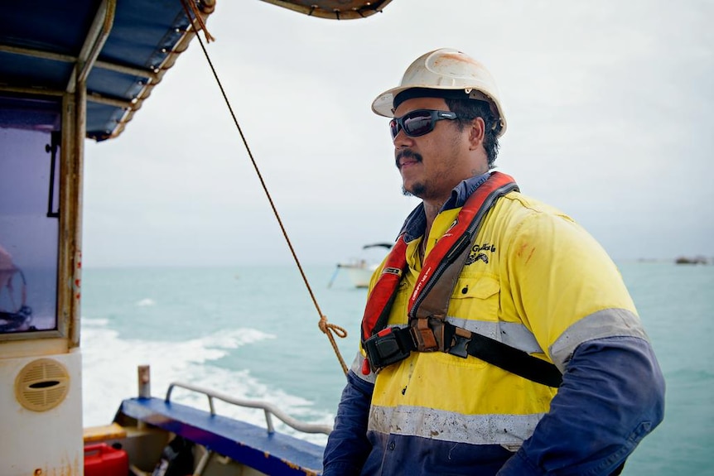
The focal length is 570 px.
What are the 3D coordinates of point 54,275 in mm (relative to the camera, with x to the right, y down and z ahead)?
(-1822, 224, 3410)

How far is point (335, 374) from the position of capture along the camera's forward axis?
1906 centimetres

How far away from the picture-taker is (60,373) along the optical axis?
3.15m

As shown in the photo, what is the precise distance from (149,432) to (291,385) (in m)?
13.3

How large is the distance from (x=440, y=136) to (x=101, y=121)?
11.1 ft

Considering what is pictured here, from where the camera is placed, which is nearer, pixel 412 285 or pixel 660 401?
pixel 660 401

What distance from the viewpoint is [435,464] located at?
1.40m

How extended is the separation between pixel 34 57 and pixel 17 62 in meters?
0.12

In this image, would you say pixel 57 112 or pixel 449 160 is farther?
pixel 57 112

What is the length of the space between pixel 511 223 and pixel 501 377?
0.38 metres

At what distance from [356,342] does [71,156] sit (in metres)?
20.7

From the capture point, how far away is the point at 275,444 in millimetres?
3502

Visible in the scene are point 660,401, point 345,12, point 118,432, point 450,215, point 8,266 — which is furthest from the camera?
point 118,432

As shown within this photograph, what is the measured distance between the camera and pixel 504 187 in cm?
164

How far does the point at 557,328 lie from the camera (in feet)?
4.04

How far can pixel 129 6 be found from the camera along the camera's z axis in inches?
109

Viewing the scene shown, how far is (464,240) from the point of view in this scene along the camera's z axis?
152 centimetres

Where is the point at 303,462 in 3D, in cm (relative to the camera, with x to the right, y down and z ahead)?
(-29, 124, 313)

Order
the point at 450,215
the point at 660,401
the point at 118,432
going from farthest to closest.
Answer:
the point at 118,432 > the point at 450,215 > the point at 660,401

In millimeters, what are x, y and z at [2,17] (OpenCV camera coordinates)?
(-1747, -1084, 2789)

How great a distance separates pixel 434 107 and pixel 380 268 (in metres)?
0.60

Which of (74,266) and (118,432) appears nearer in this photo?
(74,266)

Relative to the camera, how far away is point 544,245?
132 centimetres
